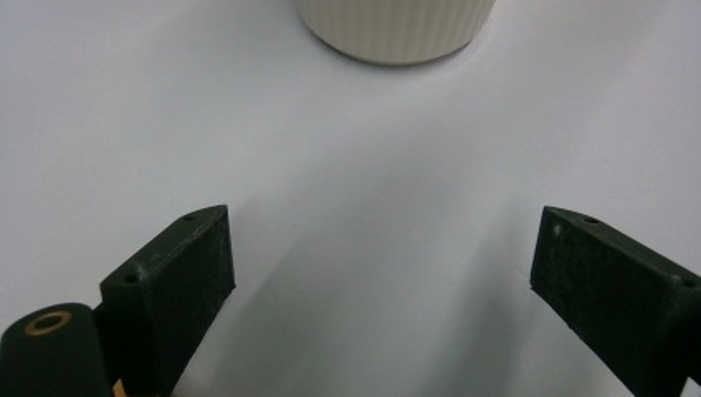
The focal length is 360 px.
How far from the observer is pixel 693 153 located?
131mm

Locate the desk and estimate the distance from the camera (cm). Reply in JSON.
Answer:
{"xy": [372, 166], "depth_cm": 12.8}

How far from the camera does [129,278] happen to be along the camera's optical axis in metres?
0.06

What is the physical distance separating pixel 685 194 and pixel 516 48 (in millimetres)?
82

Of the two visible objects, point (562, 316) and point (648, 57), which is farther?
point (648, 57)

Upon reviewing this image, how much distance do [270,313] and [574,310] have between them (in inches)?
3.11

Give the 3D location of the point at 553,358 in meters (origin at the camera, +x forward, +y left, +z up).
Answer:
(0.102, -0.058, -0.046)

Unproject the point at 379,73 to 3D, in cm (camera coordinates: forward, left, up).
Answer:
(14.6, -1.2, 5.1)

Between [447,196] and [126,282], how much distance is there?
96 millimetres

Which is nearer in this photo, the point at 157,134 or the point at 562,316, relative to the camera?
the point at 562,316

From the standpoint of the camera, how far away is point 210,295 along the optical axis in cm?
7.9

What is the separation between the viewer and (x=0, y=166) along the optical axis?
0.13 meters

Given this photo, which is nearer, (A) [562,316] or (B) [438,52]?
(A) [562,316]

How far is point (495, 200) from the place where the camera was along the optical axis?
0.12 m

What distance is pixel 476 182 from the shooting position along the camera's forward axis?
12.6 centimetres

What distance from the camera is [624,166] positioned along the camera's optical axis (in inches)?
5.07

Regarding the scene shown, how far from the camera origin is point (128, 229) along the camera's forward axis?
0.388 ft

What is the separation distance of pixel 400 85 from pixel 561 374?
0.365 feet
